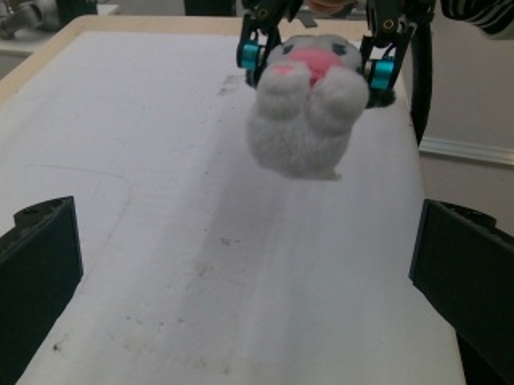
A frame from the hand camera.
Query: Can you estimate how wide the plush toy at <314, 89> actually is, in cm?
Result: 4.1 cm
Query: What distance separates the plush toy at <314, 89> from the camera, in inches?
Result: 5.5 in
